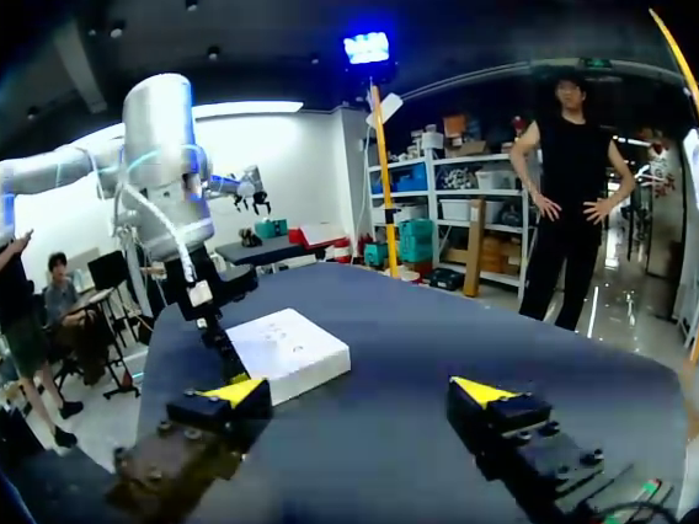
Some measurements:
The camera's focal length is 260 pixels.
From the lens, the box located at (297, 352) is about 34.8 cm away.
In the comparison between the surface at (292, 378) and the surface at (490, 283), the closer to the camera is the surface at (292, 378).
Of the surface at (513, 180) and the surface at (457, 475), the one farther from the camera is the surface at (513, 180).
